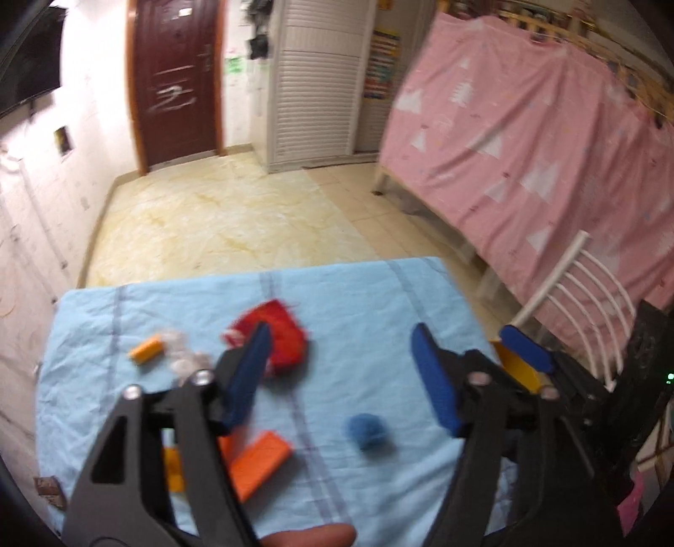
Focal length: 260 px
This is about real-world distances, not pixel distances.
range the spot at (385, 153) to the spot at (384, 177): 20.6 cm
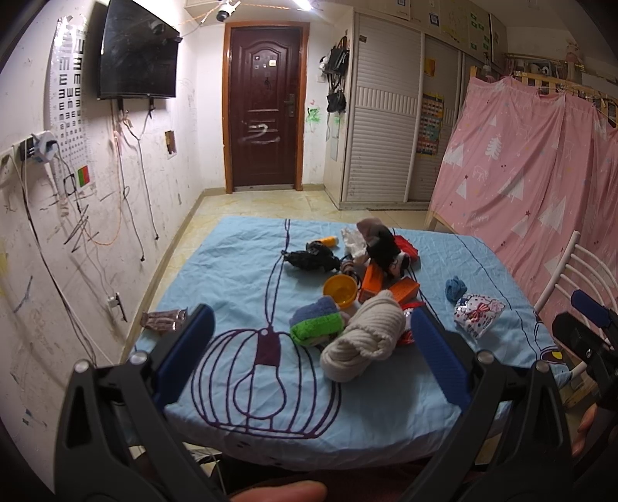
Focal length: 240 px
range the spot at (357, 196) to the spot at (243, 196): 126.0 cm
